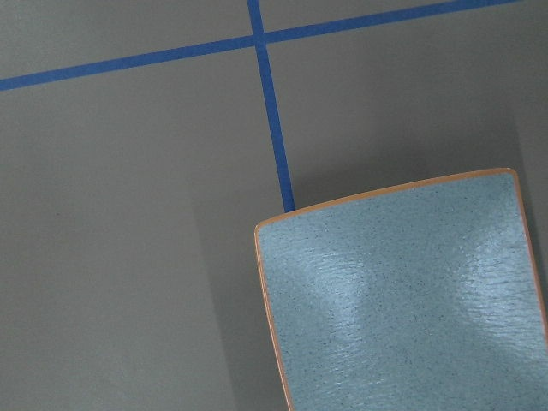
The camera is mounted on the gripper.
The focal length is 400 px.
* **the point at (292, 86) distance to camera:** 36.1 cm
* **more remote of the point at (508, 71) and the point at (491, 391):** The point at (508, 71)
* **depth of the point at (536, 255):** 36.6 cm
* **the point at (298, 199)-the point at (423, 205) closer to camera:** The point at (423, 205)
